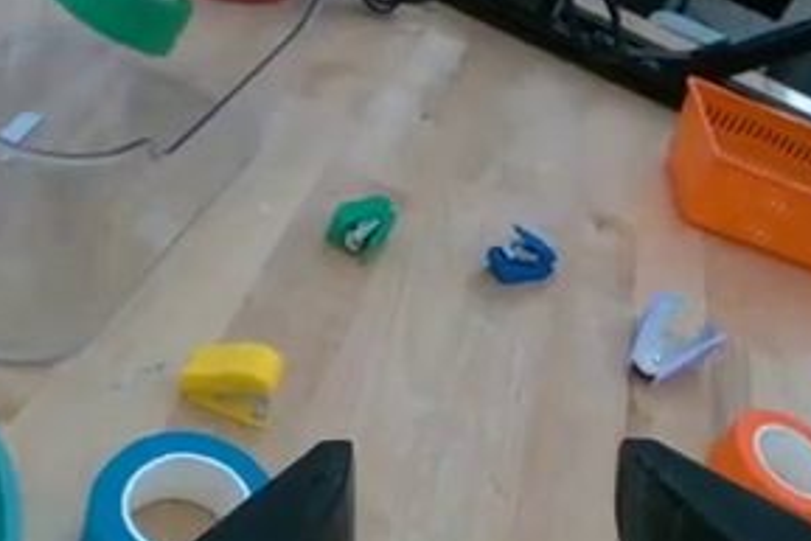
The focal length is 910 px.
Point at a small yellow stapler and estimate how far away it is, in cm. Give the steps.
Position in the image: (231, 374)
Opposite edges: (186, 363), (274, 391)
Span in the image = √((274 - 186)² + (391 - 363)²) = 92 px
True span ≈ 3.6 cm
Distance from the camera = focal length × true span / span in the image = 910 × 3.6 / 92 = 35.6 cm
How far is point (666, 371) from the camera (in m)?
0.458
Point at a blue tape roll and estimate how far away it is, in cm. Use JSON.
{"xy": [195, 469], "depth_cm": 30.3}
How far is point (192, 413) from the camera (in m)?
0.349
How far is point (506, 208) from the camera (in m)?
0.536
